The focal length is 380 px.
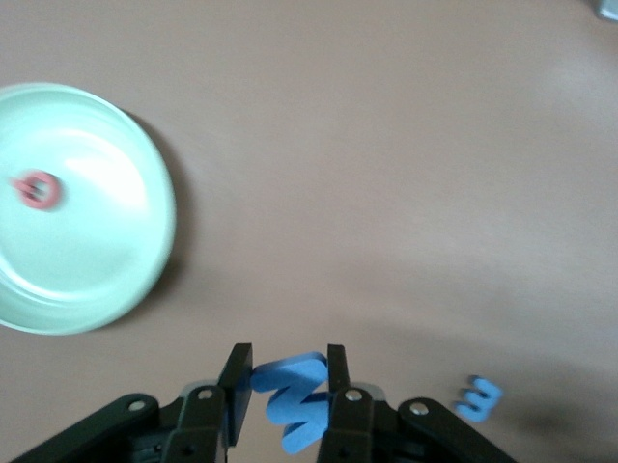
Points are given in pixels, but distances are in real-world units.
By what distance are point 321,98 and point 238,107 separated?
0.234ft

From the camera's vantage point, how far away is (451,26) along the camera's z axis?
0.317 meters

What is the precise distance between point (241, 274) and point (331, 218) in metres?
0.092

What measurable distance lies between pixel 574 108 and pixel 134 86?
1.241ft

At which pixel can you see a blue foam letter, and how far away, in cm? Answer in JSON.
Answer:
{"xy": [294, 396], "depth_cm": 15.2}

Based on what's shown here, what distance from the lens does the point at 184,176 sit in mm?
321

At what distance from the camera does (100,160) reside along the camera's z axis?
0.314 metres

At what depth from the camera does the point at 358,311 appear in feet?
1.073

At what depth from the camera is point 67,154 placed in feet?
1.031

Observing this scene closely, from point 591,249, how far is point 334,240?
22.5cm

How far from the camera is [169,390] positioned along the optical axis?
0.329 m

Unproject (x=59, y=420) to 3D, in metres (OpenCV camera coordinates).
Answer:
(-0.225, 0.164, 0.330)

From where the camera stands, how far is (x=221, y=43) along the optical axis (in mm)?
317

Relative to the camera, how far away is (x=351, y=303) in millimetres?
327

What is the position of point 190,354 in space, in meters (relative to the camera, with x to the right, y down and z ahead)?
(-0.107, 0.105, 0.328)
